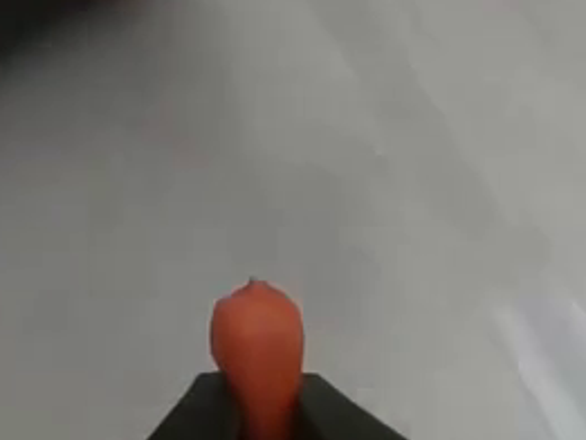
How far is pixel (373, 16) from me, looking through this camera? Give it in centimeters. 29.4 centimeters
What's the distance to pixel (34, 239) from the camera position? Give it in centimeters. 29.2 centimeters
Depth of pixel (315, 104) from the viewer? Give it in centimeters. 28.3 centimeters
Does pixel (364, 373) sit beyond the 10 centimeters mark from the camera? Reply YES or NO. YES
